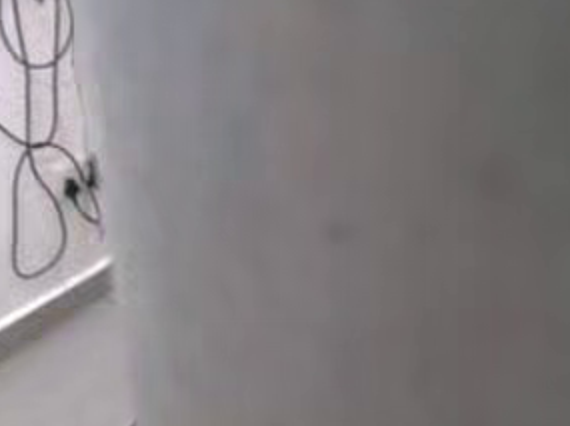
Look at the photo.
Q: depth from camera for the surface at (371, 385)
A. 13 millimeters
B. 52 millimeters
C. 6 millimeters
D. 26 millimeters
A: B
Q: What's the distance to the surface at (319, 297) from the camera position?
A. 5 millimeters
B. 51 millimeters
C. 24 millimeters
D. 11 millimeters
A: B
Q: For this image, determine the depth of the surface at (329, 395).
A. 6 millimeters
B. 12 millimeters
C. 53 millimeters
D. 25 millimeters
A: C
